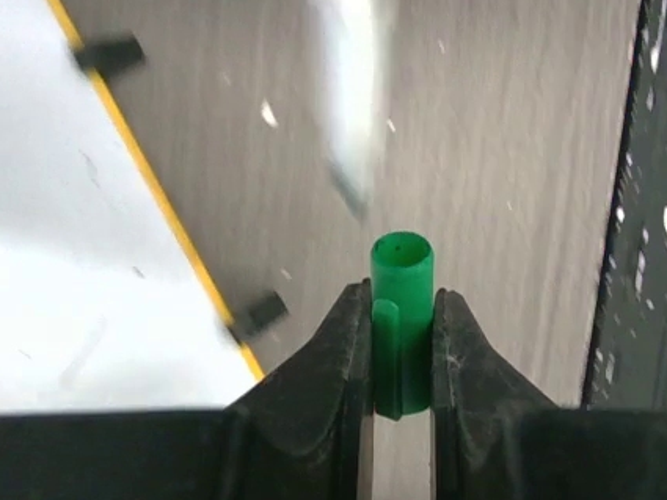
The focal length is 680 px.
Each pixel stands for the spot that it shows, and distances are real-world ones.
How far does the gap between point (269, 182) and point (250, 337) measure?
7.9cm

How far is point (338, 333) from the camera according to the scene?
11.3cm

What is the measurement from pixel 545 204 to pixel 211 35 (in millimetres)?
197

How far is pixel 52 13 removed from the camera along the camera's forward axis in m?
0.303

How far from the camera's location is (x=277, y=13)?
0.342m

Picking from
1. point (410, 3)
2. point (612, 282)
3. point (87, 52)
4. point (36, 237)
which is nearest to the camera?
point (36, 237)

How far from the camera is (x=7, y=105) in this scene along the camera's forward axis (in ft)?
0.939

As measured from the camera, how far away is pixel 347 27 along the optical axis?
13.58 inches

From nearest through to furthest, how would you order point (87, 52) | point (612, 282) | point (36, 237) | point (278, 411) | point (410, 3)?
point (278, 411) → point (36, 237) → point (87, 52) → point (410, 3) → point (612, 282)

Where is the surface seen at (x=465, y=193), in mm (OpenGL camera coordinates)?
(72, 31, -360)

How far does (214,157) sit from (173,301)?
7.8 centimetres

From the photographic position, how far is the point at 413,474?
14.95 inches

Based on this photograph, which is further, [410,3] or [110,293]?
[410,3]

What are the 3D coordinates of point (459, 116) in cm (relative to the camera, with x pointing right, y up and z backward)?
(6.8, 7.1, -35.4)

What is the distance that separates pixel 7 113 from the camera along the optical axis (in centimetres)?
28.6

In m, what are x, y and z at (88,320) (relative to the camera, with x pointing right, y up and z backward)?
(-0.098, -0.028, -0.290)

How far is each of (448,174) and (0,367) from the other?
0.727 ft

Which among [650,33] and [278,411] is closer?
[278,411]

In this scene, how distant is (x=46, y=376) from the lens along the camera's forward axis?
27.3 cm

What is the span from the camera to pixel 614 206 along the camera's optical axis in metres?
0.367

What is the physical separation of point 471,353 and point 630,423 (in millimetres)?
68

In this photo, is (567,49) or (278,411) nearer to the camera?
(278,411)

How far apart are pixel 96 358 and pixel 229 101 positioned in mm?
140
